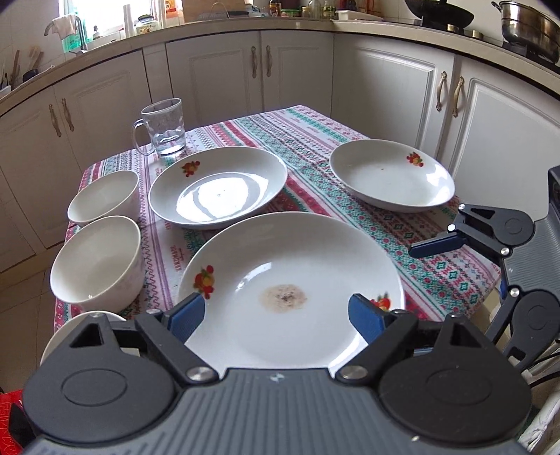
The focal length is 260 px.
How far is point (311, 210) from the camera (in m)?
0.314
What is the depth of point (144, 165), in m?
0.435
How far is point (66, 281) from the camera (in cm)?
19.7
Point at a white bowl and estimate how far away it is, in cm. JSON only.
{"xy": [391, 176], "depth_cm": 35.6}
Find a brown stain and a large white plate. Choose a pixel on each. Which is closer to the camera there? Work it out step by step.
Brown stain: pixel (282, 297), depth ≈ 22.3 cm
Large white plate: pixel (321, 259), depth ≈ 24.8 cm
Compare the depths: 22.3 < 24.8
Closer: brown stain
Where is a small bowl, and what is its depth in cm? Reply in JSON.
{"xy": [113, 195], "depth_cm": 31.8}
